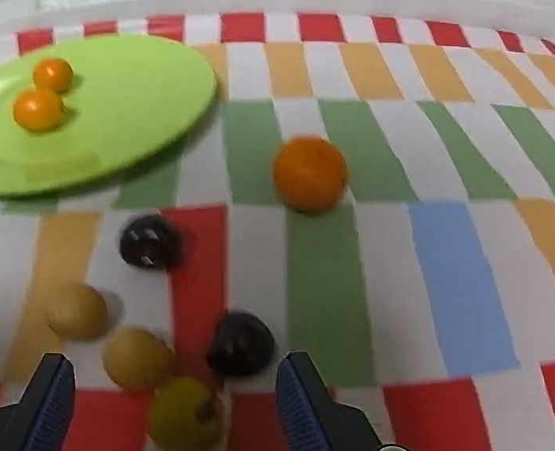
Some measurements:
The camera is separated from the green plate seen at column 137, row 118 by 317mm.
As the crow flies, the spot at pixel column 476, row 182 to the spot at pixel column 294, row 270 is 140mm.
The z-distance from the camera to the spot at pixel column 130, row 192 is 271mm.
Seen from the camera, the spot at pixel column 140, row 428 lies at a depth of 171mm.
The z-distance from the camera to the spot at pixel column 476, row 182 is 288mm.
